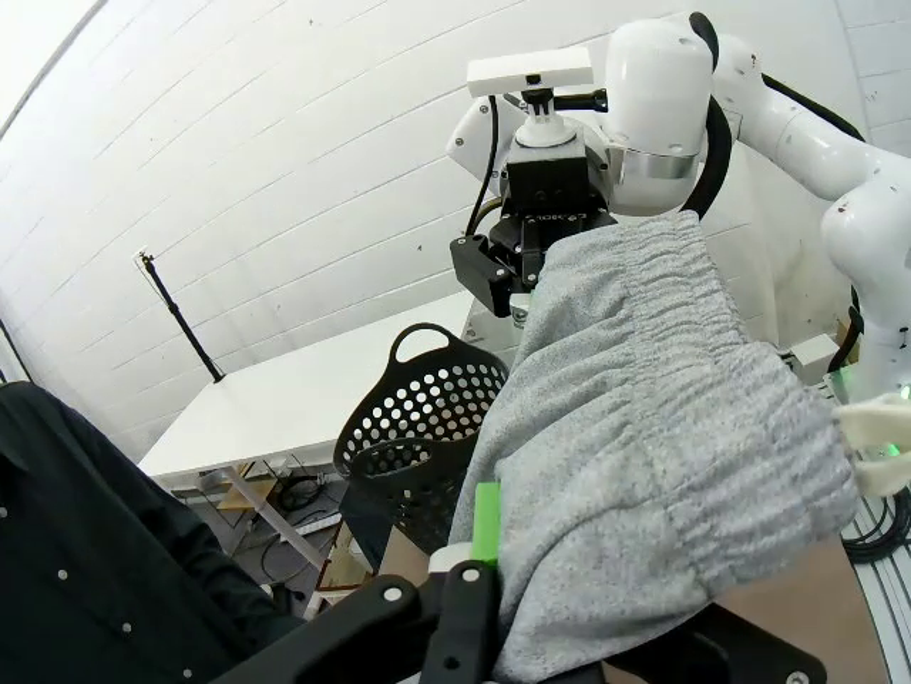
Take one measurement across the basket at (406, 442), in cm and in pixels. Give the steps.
True size ≈ 24.4 cm
Edge pixels: (382, 509), (471, 344)
Size in pixels = sqrt((471 - 382)^2 + (509 - 344)^2) = 187 px
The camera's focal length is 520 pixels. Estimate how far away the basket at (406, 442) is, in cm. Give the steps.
Distance = focal length * true size / size in pixels = 520 * 24.4 / 187 = 67.9 cm
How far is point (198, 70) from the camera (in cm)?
154.8
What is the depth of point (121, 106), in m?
1.621
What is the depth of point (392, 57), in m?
1.510
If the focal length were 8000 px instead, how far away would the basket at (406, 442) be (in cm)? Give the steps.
Distance = focal length * true size / size in pixels = 8000 * 24.4 / 187 = 1043.9 cm
